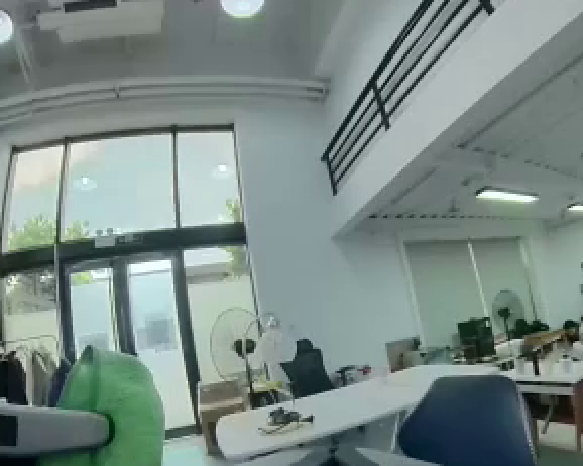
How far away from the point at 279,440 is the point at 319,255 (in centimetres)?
362.5

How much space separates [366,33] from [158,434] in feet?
14.864

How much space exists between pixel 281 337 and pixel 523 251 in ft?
21.592

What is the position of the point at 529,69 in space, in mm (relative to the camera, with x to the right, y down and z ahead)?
(1446, -1127, 1558)

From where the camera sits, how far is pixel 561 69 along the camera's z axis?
1796 mm

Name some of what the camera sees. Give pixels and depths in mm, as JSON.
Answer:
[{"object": "blue chair", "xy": [471, 426], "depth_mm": 651}]

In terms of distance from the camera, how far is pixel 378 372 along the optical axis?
3711mm

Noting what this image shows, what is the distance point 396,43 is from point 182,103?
3238 millimetres

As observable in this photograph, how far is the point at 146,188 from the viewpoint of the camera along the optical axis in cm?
447.5

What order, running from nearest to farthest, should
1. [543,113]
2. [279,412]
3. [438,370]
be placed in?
[279,412] → [438,370] → [543,113]

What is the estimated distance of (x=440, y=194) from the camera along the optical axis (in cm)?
406.8

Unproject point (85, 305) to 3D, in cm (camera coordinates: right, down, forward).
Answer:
(-280.6, 85.9, 373.6)

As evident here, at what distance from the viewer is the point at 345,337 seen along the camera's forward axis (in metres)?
4.014

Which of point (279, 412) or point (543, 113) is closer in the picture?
point (279, 412)

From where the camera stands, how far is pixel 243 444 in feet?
2.627

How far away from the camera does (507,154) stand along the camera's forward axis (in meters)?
3.054

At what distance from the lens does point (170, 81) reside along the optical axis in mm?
4226

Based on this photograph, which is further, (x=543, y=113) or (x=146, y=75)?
(x=146, y=75)
